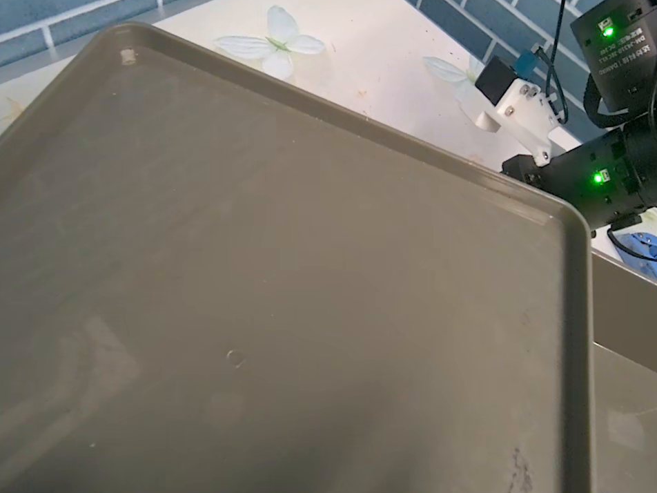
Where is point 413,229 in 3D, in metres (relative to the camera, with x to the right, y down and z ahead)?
(0.031, -0.005, 0.167)

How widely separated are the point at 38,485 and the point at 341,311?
8.5cm

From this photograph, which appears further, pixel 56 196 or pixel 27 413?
pixel 56 196

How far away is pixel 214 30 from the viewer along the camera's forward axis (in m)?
0.500

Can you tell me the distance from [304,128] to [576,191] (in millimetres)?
211

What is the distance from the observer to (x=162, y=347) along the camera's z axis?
133 mm

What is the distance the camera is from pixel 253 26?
51.5 centimetres

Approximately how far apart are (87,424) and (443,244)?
0.119 meters

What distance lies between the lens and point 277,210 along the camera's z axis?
160 mm

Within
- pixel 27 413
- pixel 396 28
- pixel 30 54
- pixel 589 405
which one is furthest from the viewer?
pixel 396 28

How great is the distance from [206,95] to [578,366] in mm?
161

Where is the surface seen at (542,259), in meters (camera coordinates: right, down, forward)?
(0.083, 0.005, 0.172)

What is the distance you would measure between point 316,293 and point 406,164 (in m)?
0.064

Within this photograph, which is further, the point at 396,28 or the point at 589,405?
the point at 396,28

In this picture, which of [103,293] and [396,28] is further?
[396,28]

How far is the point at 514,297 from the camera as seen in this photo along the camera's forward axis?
16.1 cm

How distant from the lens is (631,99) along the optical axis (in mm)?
255

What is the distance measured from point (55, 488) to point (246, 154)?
0.346ft

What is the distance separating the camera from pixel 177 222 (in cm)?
15.2

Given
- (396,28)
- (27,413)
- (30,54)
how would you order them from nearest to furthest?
1. (27,413)
2. (30,54)
3. (396,28)

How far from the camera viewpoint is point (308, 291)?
14.8 cm

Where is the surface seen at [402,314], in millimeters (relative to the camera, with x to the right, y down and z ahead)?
(25, 21, 150)

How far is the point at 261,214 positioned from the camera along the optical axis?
158 mm
